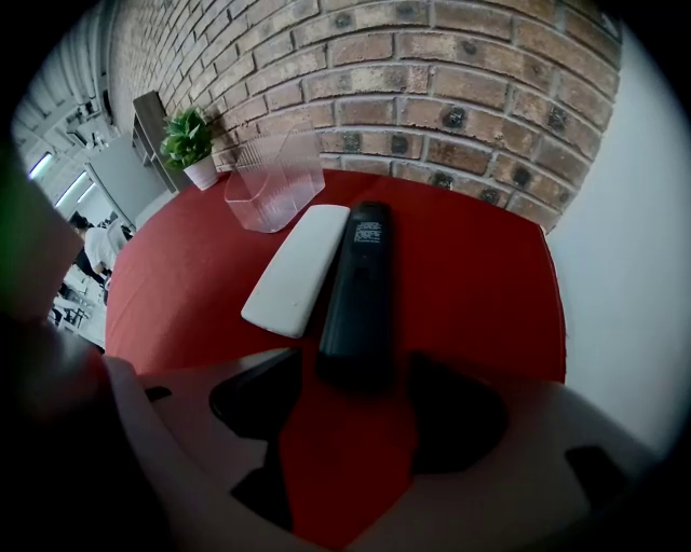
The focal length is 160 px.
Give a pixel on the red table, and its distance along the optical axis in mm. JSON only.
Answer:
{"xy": [475, 270], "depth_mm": 147}

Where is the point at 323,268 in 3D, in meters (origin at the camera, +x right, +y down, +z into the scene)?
(-0.026, -0.003, 0.151)

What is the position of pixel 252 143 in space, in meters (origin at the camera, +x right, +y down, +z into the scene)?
(-0.152, -0.197, 0.187)

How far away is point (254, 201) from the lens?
16.3cm

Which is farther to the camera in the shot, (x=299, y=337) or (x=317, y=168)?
(x=317, y=168)

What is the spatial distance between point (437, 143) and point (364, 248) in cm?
25.5

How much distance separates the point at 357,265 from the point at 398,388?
10.3 centimetres

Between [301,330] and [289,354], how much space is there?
43 mm

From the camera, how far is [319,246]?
0.17 metres

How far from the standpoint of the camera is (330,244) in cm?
16.6

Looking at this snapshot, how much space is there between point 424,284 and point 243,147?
2.137ft

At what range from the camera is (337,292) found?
12.9 cm

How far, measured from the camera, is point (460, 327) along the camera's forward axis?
0.12 m

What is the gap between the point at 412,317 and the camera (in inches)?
5.03

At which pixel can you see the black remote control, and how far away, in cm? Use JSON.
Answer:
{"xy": [358, 286], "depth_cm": 12.9}

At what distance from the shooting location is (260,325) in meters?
0.12

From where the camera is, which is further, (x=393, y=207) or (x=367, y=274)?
(x=393, y=207)

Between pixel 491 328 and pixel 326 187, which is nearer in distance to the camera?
pixel 491 328

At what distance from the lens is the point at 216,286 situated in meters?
0.17

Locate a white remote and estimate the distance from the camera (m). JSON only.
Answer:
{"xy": [295, 270], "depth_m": 0.150}
